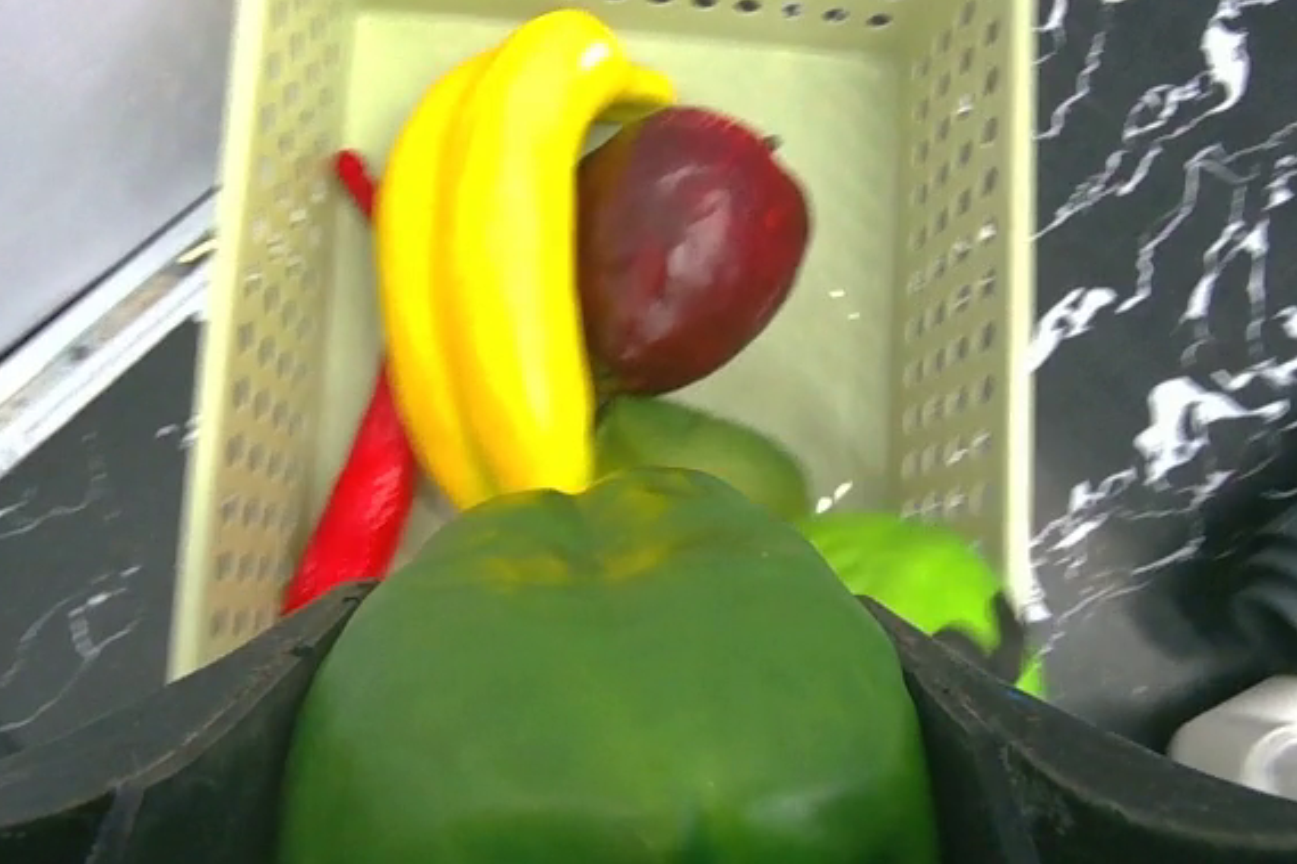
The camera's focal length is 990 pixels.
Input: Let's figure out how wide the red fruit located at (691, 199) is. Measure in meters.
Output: 0.065 meters wide.
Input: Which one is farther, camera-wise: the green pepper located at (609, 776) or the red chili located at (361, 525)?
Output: The red chili.
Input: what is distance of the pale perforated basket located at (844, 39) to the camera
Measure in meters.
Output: I'd say 0.338 meters.
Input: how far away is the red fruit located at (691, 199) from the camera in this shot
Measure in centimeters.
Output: About 26.3 centimeters from the camera.
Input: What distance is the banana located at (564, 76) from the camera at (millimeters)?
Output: Looks like 268 millimeters.
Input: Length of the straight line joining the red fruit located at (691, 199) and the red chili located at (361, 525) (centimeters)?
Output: Straight line: 13.2 centimeters.
